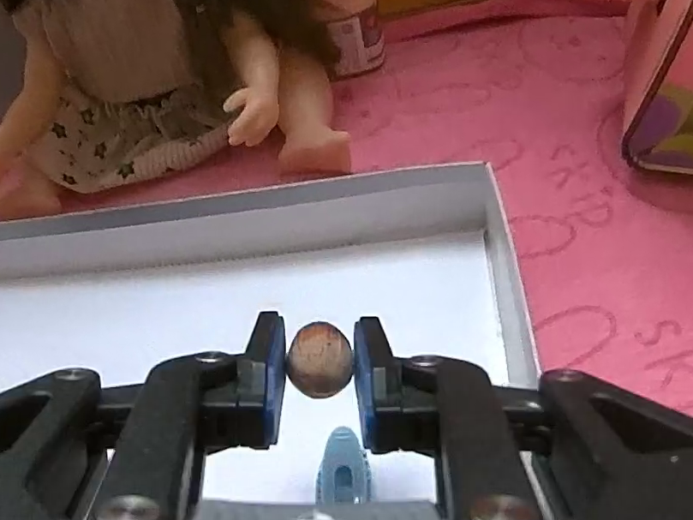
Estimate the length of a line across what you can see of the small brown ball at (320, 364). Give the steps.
Actual span ≈ 1.6 cm
Edge pixels: (320, 321), (320, 398)
Apparent span = 398 - 321 = 77 px
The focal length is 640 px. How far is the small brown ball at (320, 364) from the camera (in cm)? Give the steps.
Distance = focal length × actual span / apparent span = 640 × 1.6 / 77 = 13.3 cm
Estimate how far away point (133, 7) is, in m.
0.300
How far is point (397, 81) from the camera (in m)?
0.351
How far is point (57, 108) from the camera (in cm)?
34.9
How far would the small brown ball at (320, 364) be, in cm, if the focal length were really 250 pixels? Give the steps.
Distance = focal length × actual span / apparent span = 250 × 1.6 / 77 = 5.2 cm
